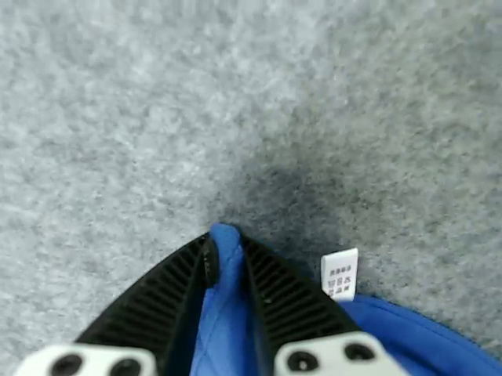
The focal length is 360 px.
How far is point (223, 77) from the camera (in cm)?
10.3
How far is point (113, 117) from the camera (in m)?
0.11
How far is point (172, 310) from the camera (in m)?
0.09
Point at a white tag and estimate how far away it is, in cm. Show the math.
Location: (339, 274)
Opposite edges: (321, 274), (356, 274)
Apparent size = 356 - 321 = 35 px
Physical size ≈ 1.3 cm
Distance from the camera = focal length · physical size / apparent size = 360 · 1.3 / 35 = 13.4 cm
